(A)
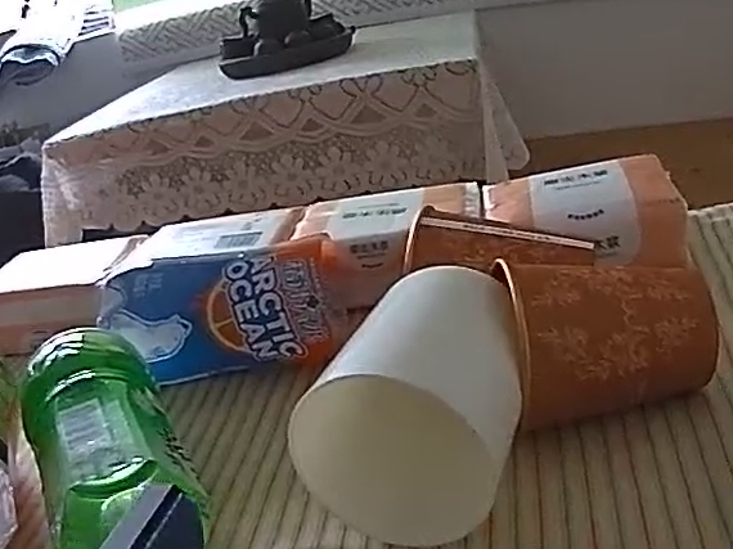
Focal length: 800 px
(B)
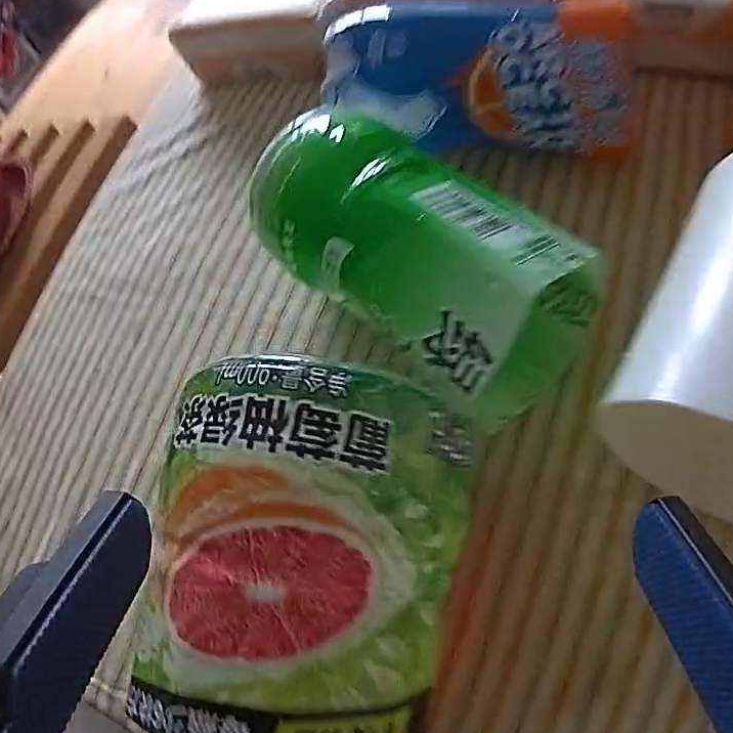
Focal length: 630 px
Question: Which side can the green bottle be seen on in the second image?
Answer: Right.

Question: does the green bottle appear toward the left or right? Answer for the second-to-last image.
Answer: Left.

